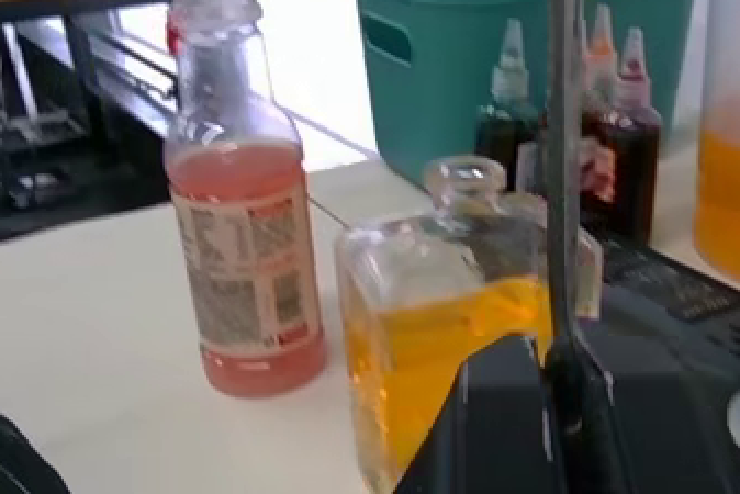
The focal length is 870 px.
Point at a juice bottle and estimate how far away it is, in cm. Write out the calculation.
Position in the image: (236, 174)
Edges: (173, 194), (303, 175)
Span in pixels = √((303 − 173)² + (194 − 175)²) = 131 px
Physical span ≈ 5.8 cm
Depth = focal length × physical span / span in pixels = 870 × 5.8 / 131 = 38.5 cm
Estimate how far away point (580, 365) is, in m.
0.081
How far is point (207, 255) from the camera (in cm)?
38.5
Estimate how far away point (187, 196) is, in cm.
37.9
